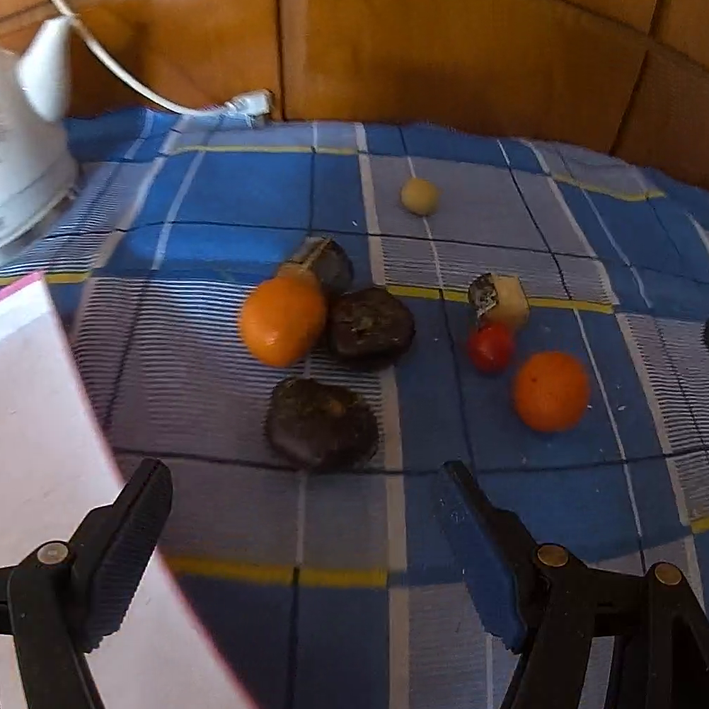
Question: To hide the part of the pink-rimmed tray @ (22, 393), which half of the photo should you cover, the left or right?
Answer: Left.

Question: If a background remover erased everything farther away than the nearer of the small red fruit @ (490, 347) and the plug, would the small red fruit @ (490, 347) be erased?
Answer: No.

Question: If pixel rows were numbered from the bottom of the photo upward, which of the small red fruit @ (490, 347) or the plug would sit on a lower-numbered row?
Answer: The small red fruit.

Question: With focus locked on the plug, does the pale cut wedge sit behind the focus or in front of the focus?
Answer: In front of the focus.

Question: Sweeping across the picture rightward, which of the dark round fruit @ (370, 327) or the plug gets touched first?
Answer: The plug.

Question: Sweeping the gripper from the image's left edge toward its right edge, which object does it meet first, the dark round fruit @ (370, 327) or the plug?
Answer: The plug.

